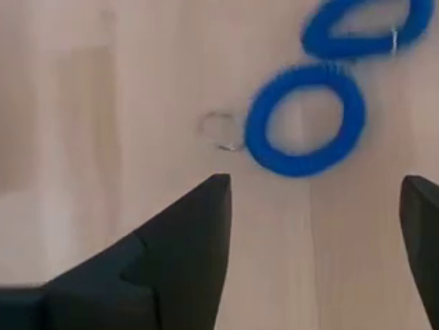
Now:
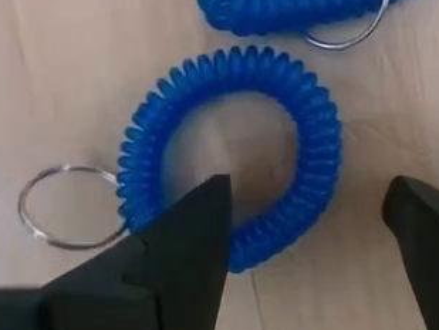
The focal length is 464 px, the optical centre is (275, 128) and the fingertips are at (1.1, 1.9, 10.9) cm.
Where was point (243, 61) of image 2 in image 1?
[320, 68]
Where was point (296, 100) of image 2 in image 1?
[345, 91]
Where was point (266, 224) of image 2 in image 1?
[320, 154]
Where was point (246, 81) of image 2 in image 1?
[320, 78]
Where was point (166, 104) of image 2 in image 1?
[277, 86]
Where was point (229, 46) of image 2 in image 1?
[313, 62]
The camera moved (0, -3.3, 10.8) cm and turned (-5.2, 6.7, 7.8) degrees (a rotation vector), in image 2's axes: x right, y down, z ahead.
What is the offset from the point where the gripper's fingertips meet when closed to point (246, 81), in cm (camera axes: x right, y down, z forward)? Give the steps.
Same point in image 1: (320, 78)
Lens distortion: small
With the camera's turn undone = (320, 78) rotated by (5.2, -6.7, -7.8) degrees = (256, 33)
Parallax in y = 33 - 81 = -48 px
Pixels from centre = 33 - 128 = -95 px
Depth = (focal length × move down - pixels from centre × move ahead) / parallax = (464 × (-3.3) - (-95) × 10.8) / (-48) = (-1531.2 - (-1026)) / (-48) = -505.2 / (-48) = 10.5 cm
Right of the camera = (x - centre x) × depth / focal length = (246 - 275) × 10.5 / 464 = -0.7 cm
Down from the camera = (y - centre y) × depth / focal length = (81 - 128) × 10.5 / 464 = -1.1 cm
From the fingertips = (right, down, depth) - fingertips = (-0.7, -1.1, 10.5) - (1.1, 1.9, 10.9) = (-1.8, -3.0, -0.4) cm
Would closing now pinch that exact spot? no
